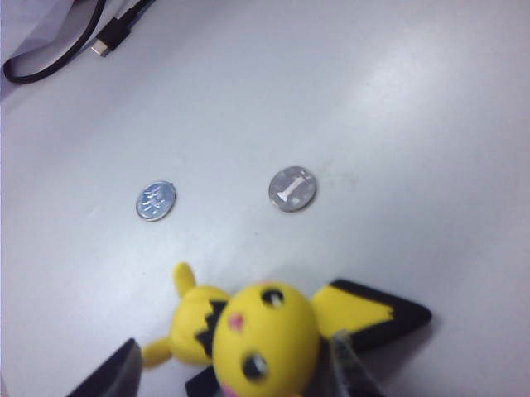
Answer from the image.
(1) what is distance of the doll at x=257, y=340 to the camera
Options: 3.8 cm | 9.6 cm | 6.1 cm | 2.4 cm
Solution: 9.6 cm
(2) what sideways move puts the gripper in line with the doll at x=257, y=340? Answer in cm.
Solution: 0.6 cm to the right
